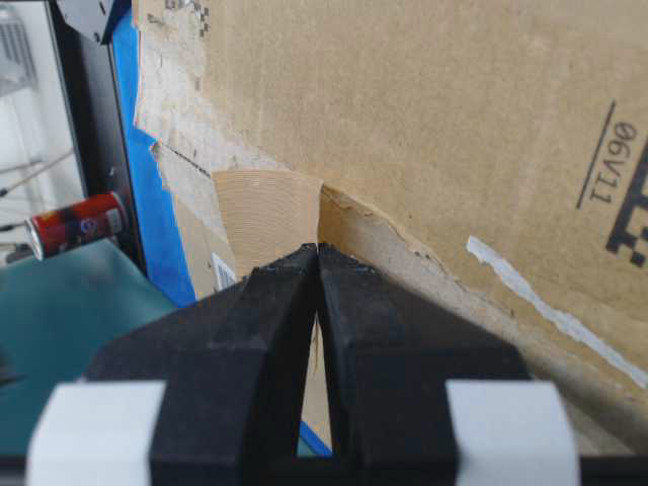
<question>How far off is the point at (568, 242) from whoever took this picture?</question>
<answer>roughly 10.4 cm</answer>
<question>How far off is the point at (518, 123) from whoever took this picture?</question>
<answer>roughly 10.5 cm</answer>
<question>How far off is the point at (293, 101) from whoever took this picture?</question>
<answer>roughly 15.8 cm</answer>
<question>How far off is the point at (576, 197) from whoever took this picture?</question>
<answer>roughly 10.0 cm</answer>
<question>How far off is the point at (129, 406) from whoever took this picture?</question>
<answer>roughly 6.5 cm</answer>
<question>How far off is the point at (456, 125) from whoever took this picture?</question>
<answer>roughly 11.7 cm</answer>
